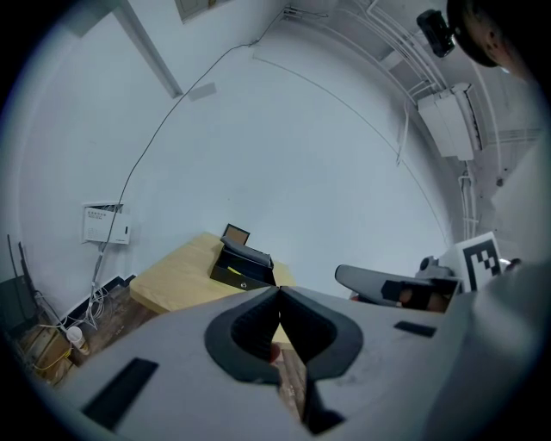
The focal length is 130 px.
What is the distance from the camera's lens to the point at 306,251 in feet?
2.944

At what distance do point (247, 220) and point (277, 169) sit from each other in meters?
0.375

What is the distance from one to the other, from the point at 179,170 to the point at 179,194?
0.484 feet

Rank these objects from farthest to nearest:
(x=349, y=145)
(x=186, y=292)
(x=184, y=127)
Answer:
(x=349, y=145) > (x=184, y=127) > (x=186, y=292)

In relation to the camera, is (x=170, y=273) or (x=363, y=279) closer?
(x=363, y=279)

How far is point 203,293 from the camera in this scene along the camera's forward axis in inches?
12.50

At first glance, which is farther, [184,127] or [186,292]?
[184,127]

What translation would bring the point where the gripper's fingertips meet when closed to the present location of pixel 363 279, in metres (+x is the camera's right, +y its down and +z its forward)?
(0.082, 0.007, 0.003)

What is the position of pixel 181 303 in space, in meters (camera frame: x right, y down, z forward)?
(-0.232, 0.201, 0.241)

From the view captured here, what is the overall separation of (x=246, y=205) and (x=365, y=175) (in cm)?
96.3

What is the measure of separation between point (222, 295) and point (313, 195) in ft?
2.530

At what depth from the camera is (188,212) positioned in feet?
2.371

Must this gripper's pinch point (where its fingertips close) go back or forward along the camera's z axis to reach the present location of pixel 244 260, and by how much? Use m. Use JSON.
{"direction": "forward", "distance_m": 0.423}

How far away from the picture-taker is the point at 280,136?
0.767 metres

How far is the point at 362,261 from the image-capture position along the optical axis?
3.323 ft

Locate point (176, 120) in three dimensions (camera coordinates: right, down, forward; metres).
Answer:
(-0.671, -0.672, 0.604)

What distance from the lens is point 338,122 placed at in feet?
2.700

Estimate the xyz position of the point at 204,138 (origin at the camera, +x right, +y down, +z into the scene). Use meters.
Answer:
(-0.456, -0.522, 0.678)

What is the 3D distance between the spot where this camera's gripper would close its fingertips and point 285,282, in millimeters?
591

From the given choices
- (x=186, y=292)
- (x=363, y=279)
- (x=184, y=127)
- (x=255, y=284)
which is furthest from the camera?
(x=184, y=127)

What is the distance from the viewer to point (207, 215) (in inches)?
29.55

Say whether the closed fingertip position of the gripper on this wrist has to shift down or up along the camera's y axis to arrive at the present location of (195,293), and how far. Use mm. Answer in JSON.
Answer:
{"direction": "down", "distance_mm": 149}

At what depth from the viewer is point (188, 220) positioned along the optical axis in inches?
28.64

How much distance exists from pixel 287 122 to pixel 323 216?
0.700 meters

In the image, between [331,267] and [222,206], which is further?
[331,267]

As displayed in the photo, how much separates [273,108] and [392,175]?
121.1 cm

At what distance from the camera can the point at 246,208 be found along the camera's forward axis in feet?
2.593
